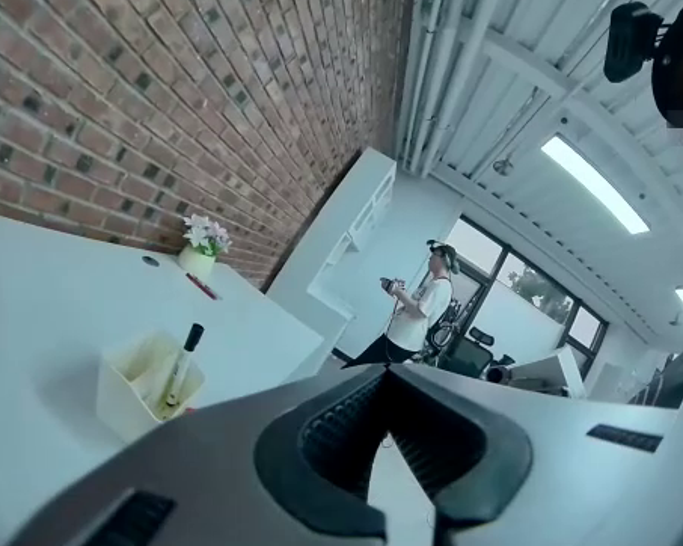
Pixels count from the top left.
The real-world distance between the spot at pixel (x=501, y=279) and the spot at pixel (x=499, y=71) is approximately 249 cm.
The real-world distance between the spot at pixel (x=563, y=121) and the spot at pixel (x=520, y=341) is approximately 280 cm.
The real-world distance between the spot at pixel (x=561, y=199) and the spot at pixel (x=434, y=165) is approximately 158 cm.
Of the spot at pixel (x=501, y=279) and the spot at pixel (x=563, y=121), the camera is closer to the spot at pixel (x=563, y=121).
The spot at pixel (x=499, y=71) appears at a camera distance of 103 cm.
From the lens, the spot at pixel (x=561, y=199) is about 163 cm away.
The depth of the spot at pixel (x=430, y=219) is 259 cm.
From where the picture was taken, the spot at pixel (x=434, y=165) is about 252 cm away.
